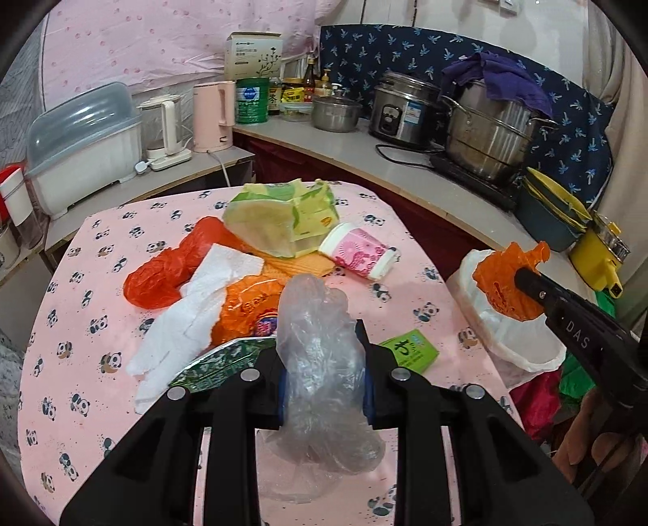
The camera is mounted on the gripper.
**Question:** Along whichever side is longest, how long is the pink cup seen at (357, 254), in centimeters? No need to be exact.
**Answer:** It's about 9 cm long.

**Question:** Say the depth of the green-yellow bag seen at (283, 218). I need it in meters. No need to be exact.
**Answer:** About 0.27 m.

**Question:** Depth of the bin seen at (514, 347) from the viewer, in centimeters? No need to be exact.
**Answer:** 24 cm, roughly.

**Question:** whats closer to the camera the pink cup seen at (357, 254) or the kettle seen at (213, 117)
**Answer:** Should be the pink cup.

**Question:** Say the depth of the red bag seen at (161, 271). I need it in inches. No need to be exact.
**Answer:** It's about 10 in away.

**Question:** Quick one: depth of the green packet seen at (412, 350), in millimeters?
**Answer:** Close to 230 mm.

